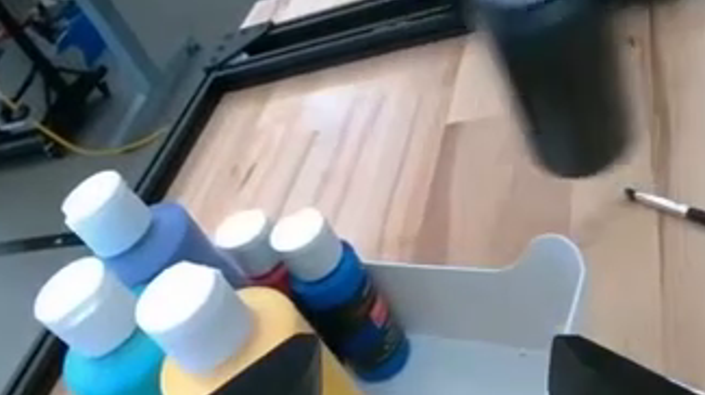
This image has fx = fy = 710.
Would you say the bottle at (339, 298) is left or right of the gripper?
Left
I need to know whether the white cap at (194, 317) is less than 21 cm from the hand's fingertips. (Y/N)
Y
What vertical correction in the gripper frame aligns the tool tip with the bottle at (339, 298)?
7.5 cm down
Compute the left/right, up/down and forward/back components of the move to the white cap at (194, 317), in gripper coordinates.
6.1 cm to the left, then 2.9 cm down, then 8.0 cm forward
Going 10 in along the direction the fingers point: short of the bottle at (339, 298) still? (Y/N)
N
